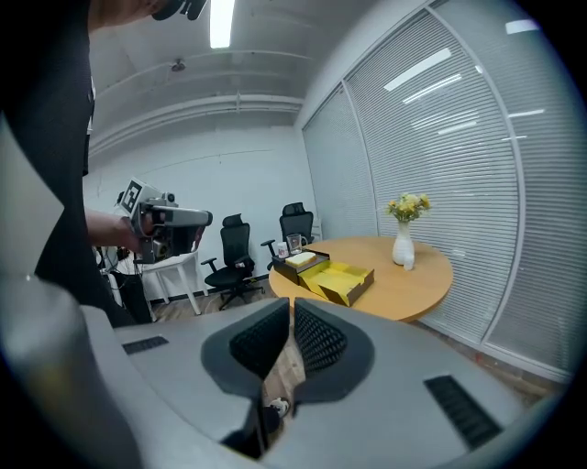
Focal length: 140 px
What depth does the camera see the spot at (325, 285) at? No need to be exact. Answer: 53 cm
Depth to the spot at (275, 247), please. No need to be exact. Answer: 217 cm
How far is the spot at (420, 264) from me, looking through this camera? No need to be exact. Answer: 50 cm
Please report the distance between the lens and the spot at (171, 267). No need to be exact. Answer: 126 cm
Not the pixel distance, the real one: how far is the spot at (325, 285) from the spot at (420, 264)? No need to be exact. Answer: 47 cm
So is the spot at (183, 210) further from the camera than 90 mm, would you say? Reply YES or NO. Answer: YES
